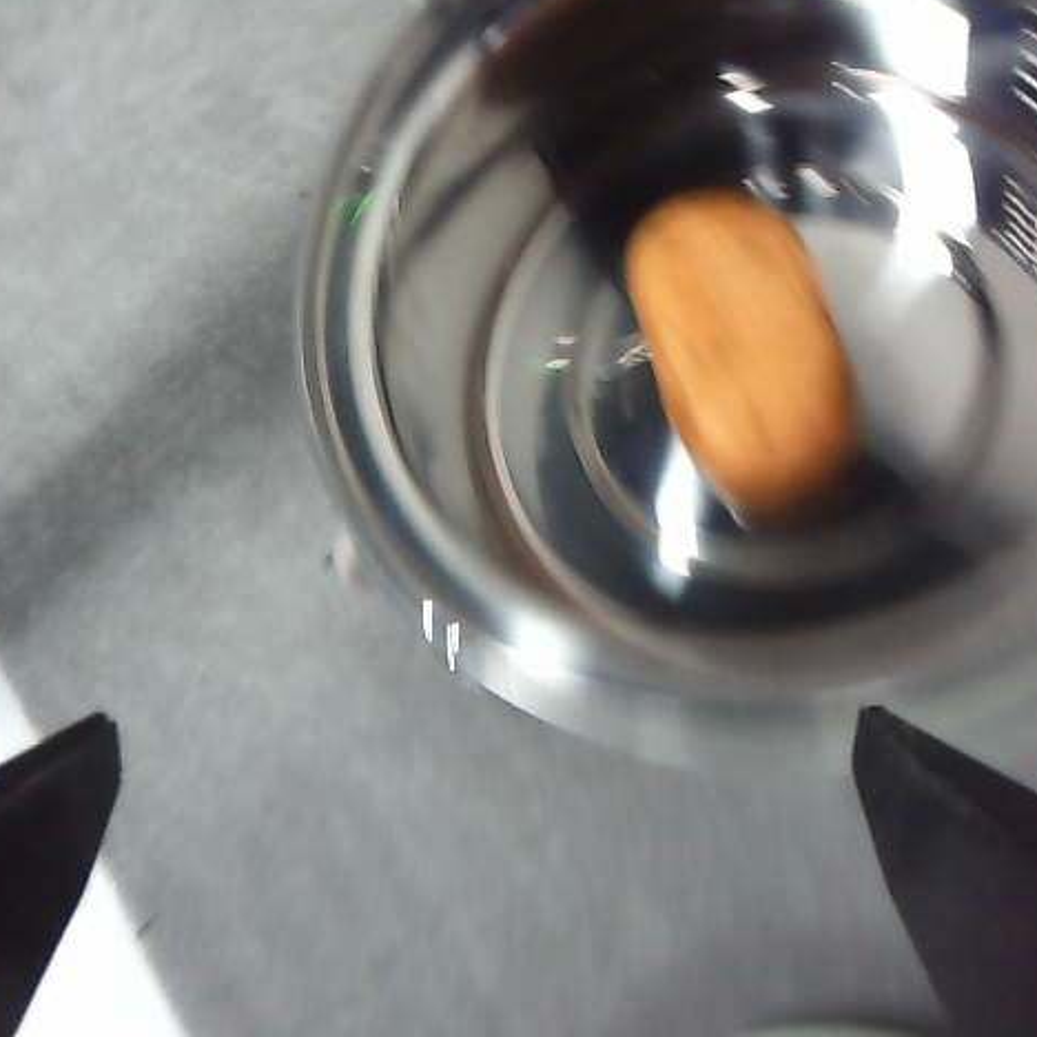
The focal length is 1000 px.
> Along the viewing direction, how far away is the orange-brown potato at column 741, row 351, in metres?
0.269 metres or so.
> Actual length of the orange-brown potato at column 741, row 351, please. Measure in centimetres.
I make the orange-brown potato at column 741, row 351 about 9.9 centimetres.
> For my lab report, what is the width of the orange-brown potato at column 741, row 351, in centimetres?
I'd put it at 4.9 centimetres.
